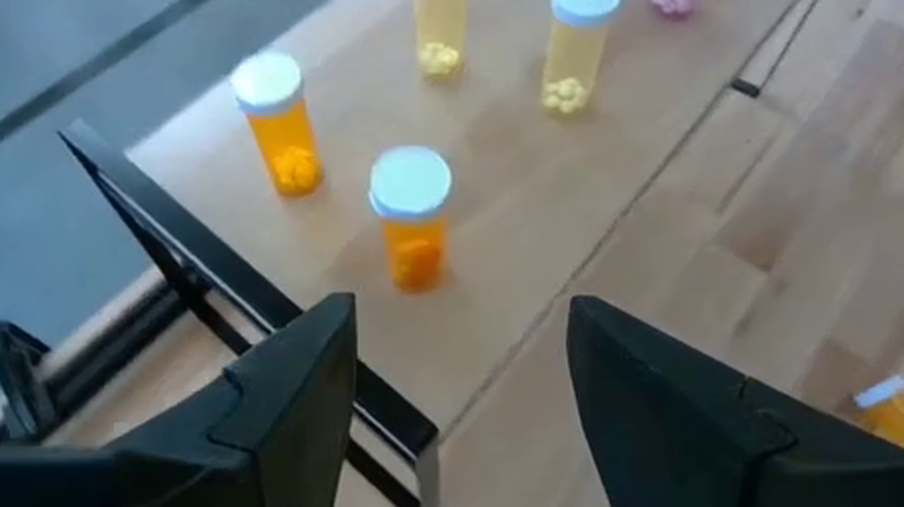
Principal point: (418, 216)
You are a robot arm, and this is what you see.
Please provide the camera-relative position of the yellow bottle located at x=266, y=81 as an (x, y, z) triple in cm, using the convention x right, y down, z forward.
=> (-5.5, -4.9, 23.1)
